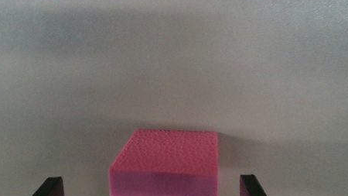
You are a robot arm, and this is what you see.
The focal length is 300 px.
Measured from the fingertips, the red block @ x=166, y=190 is 0.9 cm away.
